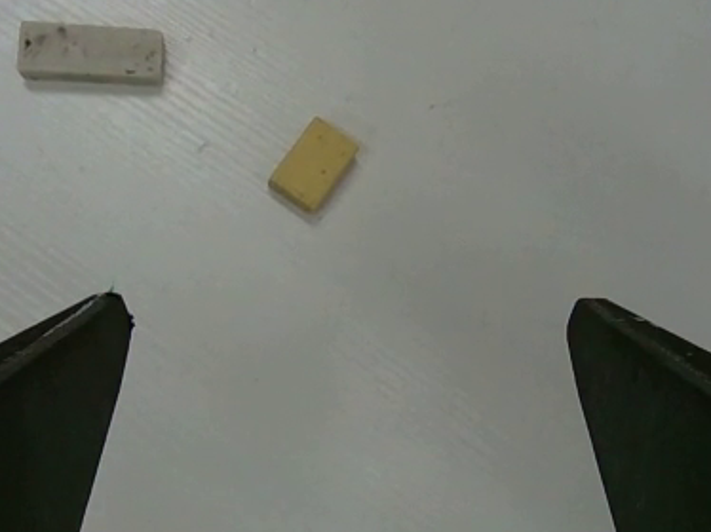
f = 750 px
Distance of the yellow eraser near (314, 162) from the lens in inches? 11.4 inches.
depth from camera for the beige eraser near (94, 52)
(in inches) 11.0 inches.
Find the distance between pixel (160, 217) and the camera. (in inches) 11.3 inches.
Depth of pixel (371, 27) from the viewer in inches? 12.3 inches.
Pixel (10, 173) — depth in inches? 11.0 inches.
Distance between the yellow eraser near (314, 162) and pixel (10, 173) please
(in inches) 4.5 inches.
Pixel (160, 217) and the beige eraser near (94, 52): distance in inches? 2.7 inches.
